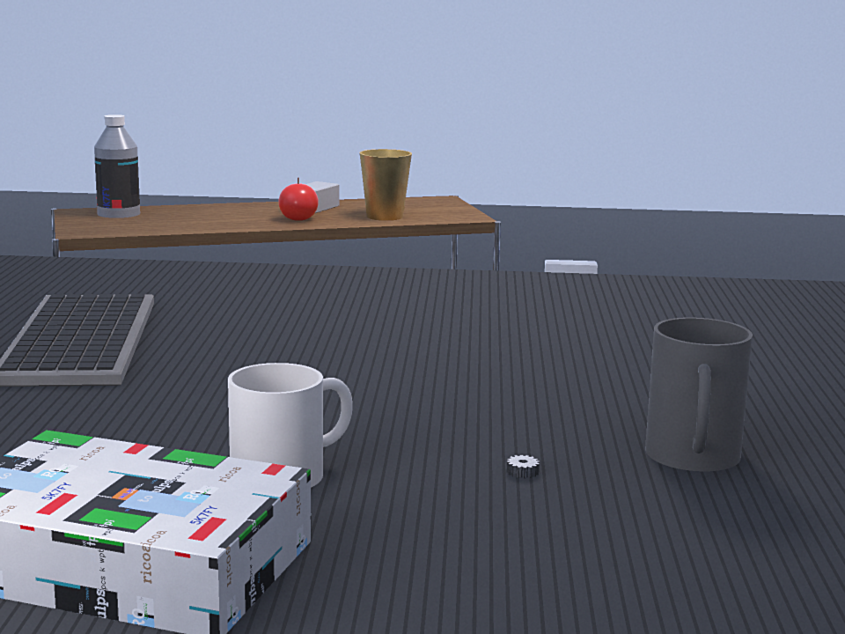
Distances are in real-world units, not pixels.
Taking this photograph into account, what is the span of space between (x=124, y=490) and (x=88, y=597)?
8.6 cm

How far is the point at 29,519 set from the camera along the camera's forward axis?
0.866 meters

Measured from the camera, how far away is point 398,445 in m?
1.167

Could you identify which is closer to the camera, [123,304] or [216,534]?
[216,534]

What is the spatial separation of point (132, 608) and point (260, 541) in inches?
3.70

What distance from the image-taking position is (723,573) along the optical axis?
94.0cm

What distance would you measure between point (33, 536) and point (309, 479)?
0.202 metres

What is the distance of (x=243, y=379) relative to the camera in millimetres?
1093

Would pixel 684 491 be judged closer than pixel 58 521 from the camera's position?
No

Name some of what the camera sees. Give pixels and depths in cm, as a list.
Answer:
- mug (283,415): 104.0 cm

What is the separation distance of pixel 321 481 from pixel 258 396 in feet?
0.330

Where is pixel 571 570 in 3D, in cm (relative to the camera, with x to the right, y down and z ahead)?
(10.8, 18.4, 94.1)

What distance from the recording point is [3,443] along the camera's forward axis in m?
1.152

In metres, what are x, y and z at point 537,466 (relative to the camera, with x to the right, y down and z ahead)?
(0.098, 0.127, 1.105)

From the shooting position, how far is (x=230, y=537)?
0.847 metres

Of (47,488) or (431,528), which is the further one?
(431,528)

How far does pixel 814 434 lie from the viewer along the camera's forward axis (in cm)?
121.3

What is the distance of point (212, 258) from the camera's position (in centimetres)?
449.6
